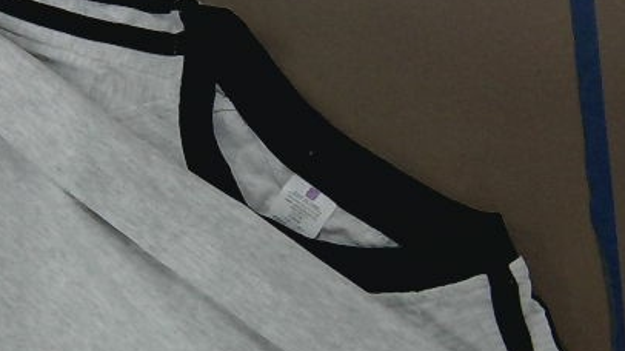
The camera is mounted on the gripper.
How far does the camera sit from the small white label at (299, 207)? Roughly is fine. I'd estimate 33 centimetres.
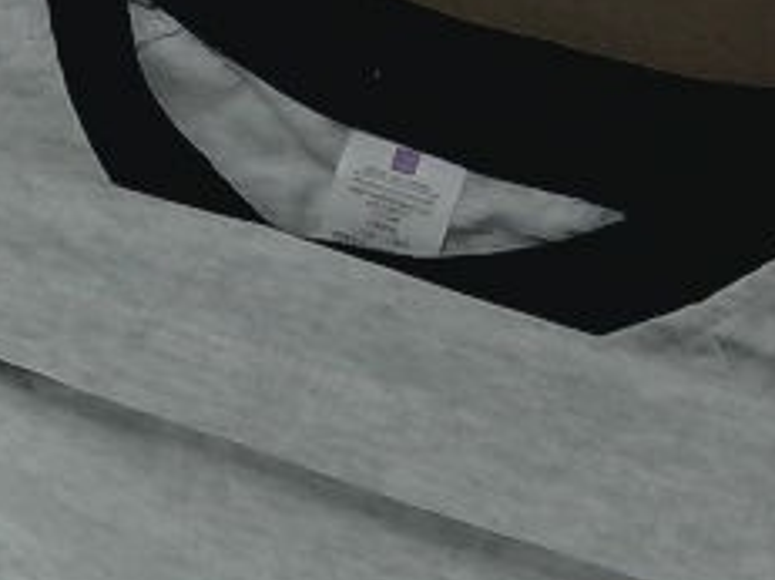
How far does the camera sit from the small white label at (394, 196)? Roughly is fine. I'd estimate 32 centimetres.
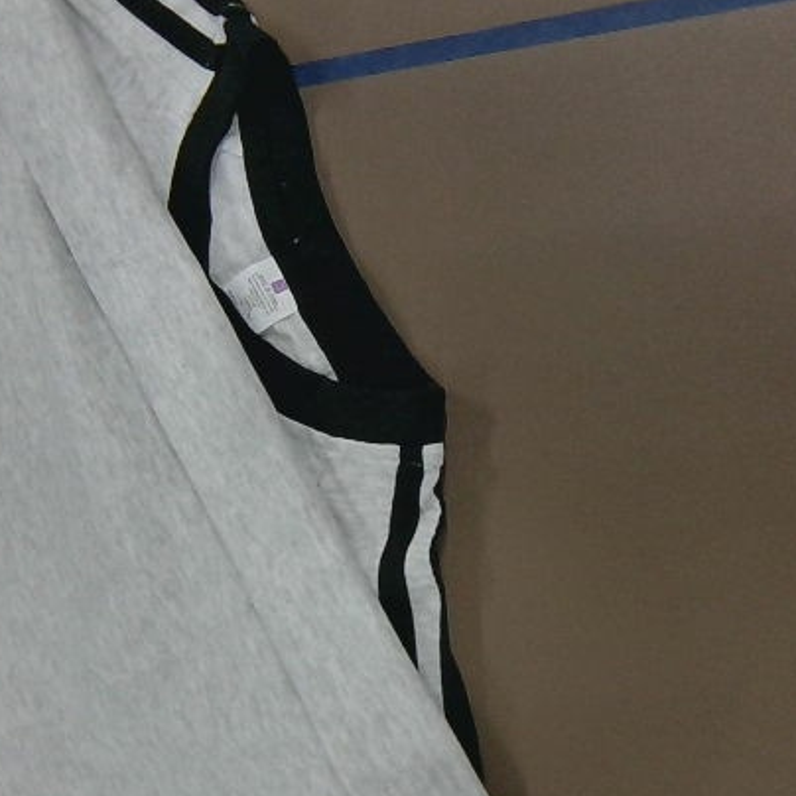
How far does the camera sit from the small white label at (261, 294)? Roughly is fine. I'd estimate 36 centimetres.
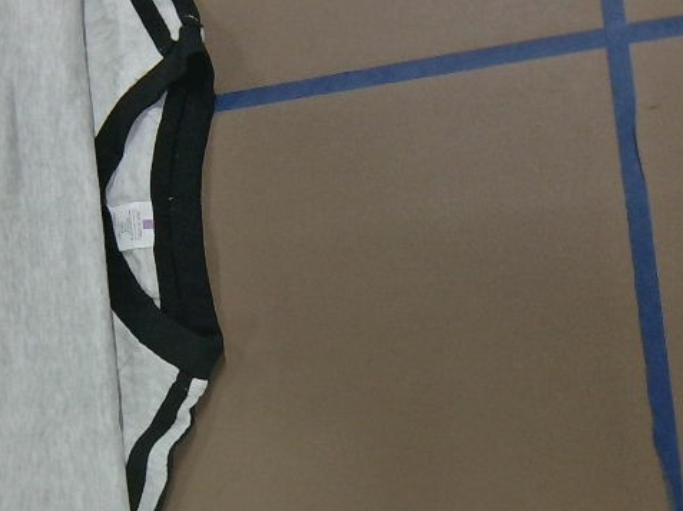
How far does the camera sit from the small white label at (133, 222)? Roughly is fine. I'd estimate 36 centimetres.
